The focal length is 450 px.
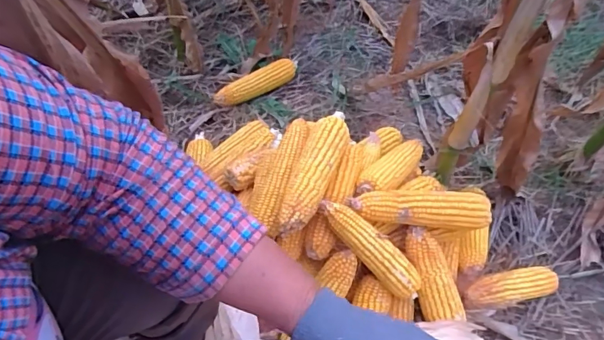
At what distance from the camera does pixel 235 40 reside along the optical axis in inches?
47.70

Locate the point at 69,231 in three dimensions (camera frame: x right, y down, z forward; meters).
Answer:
(-0.177, 0.046, 0.340)

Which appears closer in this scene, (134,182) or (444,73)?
(134,182)

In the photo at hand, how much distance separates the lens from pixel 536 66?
2.159 ft

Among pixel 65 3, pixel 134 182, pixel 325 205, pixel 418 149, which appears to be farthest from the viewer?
pixel 418 149

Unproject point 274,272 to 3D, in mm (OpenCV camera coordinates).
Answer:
(-20, 76, 333)

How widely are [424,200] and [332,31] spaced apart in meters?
0.738

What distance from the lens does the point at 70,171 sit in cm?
29.5

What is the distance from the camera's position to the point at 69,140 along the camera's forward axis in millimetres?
292

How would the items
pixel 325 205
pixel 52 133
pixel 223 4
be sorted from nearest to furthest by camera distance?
1. pixel 52 133
2. pixel 325 205
3. pixel 223 4

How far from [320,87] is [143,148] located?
2.716ft

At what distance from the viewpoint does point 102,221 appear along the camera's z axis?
334mm

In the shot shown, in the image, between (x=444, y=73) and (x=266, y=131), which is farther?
(x=444, y=73)

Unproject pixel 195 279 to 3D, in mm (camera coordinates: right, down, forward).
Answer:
(-79, 82, 334)

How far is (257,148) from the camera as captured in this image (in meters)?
0.851

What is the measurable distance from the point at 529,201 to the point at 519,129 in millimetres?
262

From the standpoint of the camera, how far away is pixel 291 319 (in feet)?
1.053

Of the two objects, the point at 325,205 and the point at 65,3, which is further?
the point at 325,205

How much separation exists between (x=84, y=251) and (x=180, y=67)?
0.841 m

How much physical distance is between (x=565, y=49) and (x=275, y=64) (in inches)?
29.95

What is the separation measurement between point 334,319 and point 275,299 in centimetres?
4.4

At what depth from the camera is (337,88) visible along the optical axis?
3.652 feet

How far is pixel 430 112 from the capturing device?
1081mm
